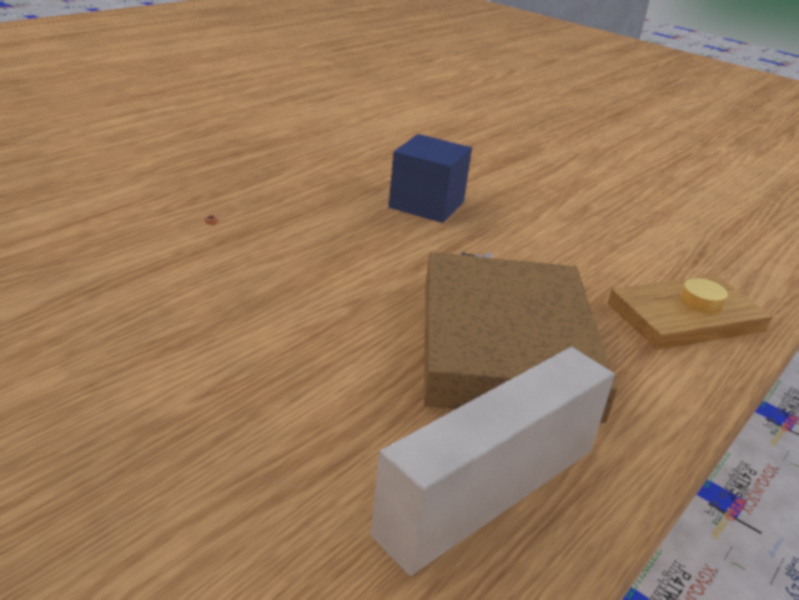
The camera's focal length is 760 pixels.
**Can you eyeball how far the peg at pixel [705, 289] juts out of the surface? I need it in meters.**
0.013 meters

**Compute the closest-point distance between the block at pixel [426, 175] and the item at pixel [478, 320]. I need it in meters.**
0.109 meters

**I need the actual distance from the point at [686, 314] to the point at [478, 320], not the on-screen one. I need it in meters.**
0.175 meters

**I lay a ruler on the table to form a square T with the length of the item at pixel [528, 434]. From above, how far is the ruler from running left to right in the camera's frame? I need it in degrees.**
45°

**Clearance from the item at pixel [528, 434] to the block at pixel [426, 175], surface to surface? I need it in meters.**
0.273 meters

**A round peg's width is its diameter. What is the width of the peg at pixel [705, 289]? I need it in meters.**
0.032 meters

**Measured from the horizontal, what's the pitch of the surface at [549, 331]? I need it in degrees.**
0°

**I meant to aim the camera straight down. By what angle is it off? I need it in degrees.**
58°

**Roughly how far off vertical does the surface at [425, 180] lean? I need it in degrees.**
0°

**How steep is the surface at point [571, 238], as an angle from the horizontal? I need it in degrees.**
0°

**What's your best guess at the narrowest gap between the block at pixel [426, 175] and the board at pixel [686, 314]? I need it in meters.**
0.173 meters

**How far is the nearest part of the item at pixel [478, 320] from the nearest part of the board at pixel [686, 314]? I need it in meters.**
0.030 meters

